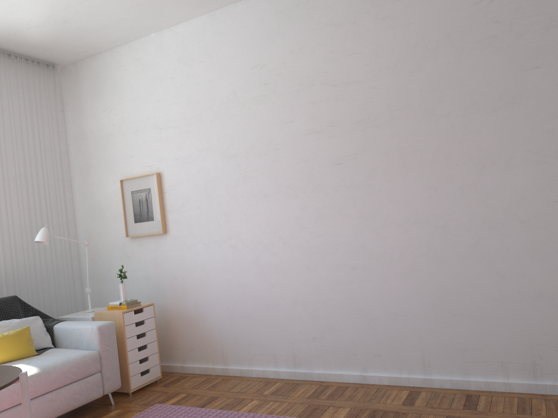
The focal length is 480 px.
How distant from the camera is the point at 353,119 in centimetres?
333

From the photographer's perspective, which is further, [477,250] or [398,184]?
[398,184]

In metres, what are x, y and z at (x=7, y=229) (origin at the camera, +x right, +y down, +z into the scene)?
(-2.23, 0.10, 3.97)

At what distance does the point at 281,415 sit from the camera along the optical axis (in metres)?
2.96

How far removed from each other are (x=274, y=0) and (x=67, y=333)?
2884mm

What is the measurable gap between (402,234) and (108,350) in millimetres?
2214

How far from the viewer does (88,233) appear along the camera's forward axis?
4.59m

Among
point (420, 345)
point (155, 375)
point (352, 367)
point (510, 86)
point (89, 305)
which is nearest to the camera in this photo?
point (510, 86)

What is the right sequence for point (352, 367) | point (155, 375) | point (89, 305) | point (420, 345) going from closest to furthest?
1. point (420, 345)
2. point (352, 367)
3. point (155, 375)
4. point (89, 305)

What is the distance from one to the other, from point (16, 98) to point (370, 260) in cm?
329

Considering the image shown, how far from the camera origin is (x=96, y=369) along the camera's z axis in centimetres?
333

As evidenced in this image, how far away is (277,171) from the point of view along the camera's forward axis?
363cm

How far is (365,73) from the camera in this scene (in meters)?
3.28

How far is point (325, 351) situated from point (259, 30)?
244cm

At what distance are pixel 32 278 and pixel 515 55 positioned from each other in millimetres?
4024

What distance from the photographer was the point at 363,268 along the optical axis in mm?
3344

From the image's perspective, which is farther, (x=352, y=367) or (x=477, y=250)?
(x=352, y=367)

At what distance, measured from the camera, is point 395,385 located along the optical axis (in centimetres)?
325

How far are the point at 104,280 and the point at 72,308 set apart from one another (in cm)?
39

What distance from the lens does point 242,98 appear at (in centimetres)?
374

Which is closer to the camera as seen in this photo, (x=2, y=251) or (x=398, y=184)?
(x=398, y=184)

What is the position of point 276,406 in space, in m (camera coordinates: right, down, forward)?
(-0.02, 1.22, 3.11)

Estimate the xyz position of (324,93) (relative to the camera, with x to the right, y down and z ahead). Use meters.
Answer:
(0.32, -0.88, 3.43)
